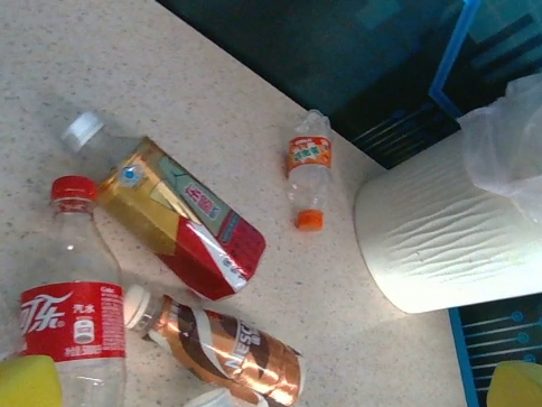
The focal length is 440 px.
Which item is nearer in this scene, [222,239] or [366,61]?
[222,239]

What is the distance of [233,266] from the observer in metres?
0.347

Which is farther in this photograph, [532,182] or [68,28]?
[532,182]

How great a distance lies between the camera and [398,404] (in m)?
0.546

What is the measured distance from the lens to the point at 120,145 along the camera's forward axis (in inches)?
12.78

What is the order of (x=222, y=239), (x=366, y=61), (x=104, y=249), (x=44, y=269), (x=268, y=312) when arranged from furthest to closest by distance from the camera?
(x=366, y=61) > (x=268, y=312) > (x=222, y=239) > (x=104, y=249) > (x=44, y=269)

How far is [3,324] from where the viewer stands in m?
0.233

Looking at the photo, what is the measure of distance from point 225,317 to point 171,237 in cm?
7.6

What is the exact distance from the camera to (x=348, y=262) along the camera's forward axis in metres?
0.589

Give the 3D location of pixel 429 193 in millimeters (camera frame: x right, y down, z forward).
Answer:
(202, -13, 558)

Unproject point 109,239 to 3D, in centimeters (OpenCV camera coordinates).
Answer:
(-13.1, 2.9, 35.0)

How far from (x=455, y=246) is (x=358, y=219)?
147 millimetres

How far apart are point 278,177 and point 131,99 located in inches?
7.95

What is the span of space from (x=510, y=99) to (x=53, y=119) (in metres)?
0.500

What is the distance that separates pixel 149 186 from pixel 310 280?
25.9cm

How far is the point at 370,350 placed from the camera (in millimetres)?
548

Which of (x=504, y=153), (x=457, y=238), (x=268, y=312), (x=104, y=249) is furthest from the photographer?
(x=457, y=238)

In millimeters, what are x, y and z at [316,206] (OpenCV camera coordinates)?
(54, 4, 527)

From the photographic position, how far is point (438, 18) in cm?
55.1

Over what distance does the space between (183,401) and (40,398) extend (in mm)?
281

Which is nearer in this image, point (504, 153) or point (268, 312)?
point (268, 312)

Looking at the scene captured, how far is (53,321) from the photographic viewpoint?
0.244 m

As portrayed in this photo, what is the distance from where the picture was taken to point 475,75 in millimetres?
633
